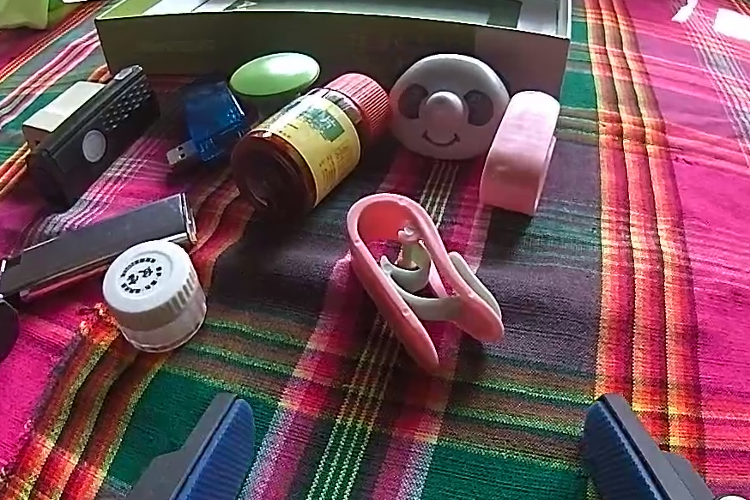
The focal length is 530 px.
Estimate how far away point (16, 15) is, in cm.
32.0
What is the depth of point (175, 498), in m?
0.074
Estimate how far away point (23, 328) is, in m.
0.138
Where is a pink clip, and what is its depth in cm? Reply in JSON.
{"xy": [419, 279], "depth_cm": 13.1}
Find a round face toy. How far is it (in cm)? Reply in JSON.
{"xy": [449, 107], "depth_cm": 17.6}
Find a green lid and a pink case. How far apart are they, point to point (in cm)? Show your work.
Green lid: at (275, 77), depth ≈ 17.6 cm
Pink case: at (522, 152), depth ≈ 15.9 cm
Difference across the image ≈ 8.9 cm
Depth difference = 17.6 - 15.9 = 1.7 cm
Total distance = sqrt(difference across the image^2 + depth difference^2) = sqrt(8.9^2 + 1.7^2) = 9.1 cm
